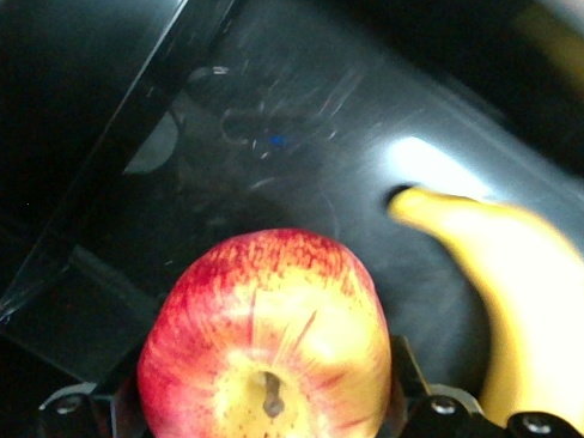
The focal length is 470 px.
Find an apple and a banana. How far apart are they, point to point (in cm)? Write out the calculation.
Apple: pixel (263, 369), depth ≈ 11.0 cm
Banana: pixel (551, 364), depth ≈ 19.2 cm
Difference across the image ≈ 11.7 cm
Depth difference = 19.2 − 11.0 = 8.2 cm
Total distance = √(difference across the image² + depth difference²) = √(11.7² + 8.2²) = 14.3 cm
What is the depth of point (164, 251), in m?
0.223
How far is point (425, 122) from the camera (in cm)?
21.7
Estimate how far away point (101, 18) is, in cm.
15.4
